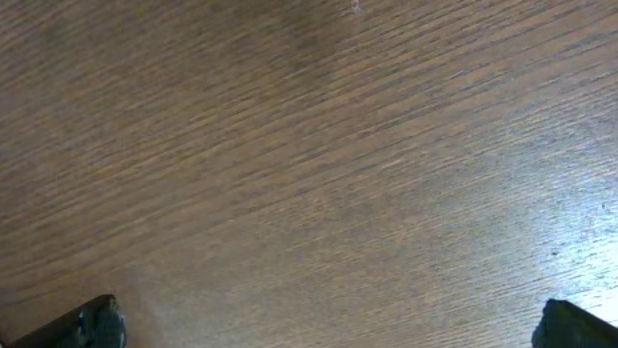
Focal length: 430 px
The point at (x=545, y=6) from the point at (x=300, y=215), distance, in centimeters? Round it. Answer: 12 centimeters.
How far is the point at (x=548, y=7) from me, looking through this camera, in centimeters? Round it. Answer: 14 centimeters.
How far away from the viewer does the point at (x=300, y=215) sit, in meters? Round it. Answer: 0.19 meters.
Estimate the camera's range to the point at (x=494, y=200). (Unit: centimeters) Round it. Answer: 17 centimeters.
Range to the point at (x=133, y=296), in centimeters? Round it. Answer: 21 centimeters.
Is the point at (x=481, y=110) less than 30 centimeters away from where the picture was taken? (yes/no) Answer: Yes.
